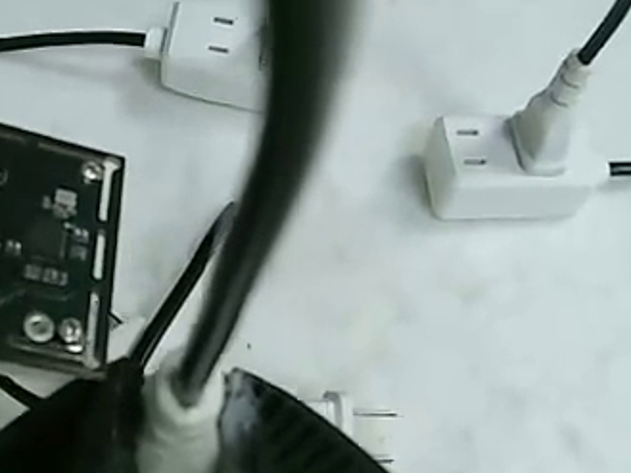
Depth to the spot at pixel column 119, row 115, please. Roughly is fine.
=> Roughly 29 centimeters
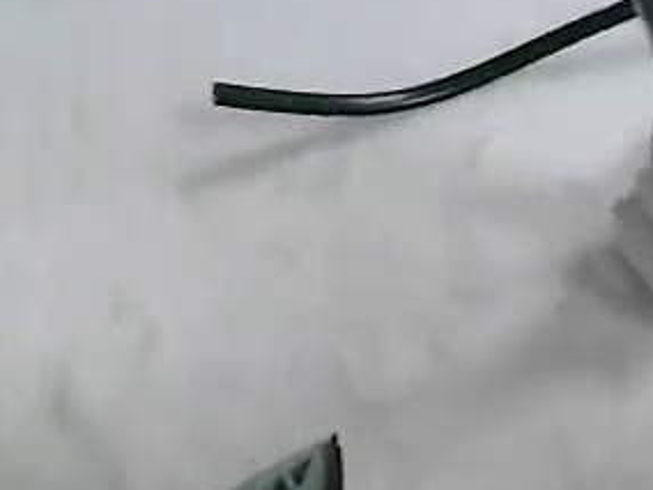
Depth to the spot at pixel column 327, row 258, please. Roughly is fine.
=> Roughly 23 centimeters
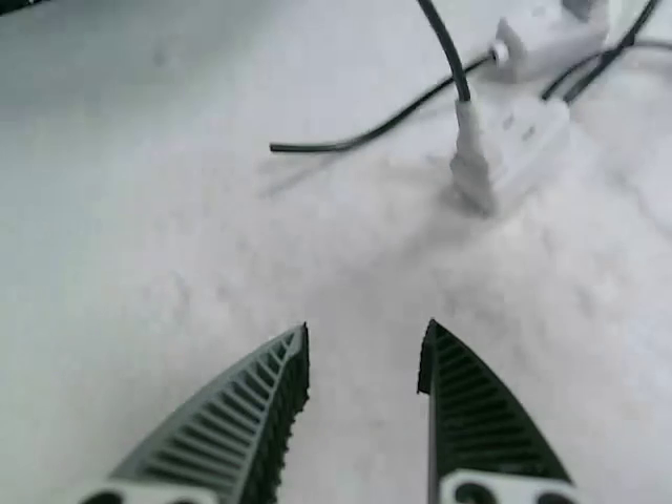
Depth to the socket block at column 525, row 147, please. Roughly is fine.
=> Roughly 20 centimeters
